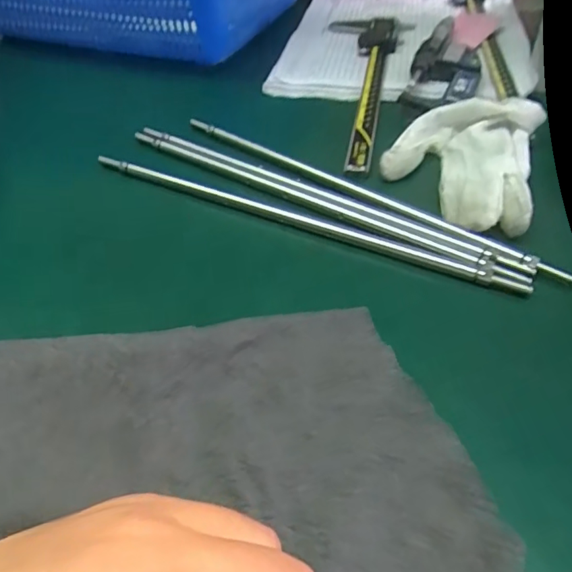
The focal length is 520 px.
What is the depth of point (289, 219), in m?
0.304
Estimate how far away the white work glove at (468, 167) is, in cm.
32.5
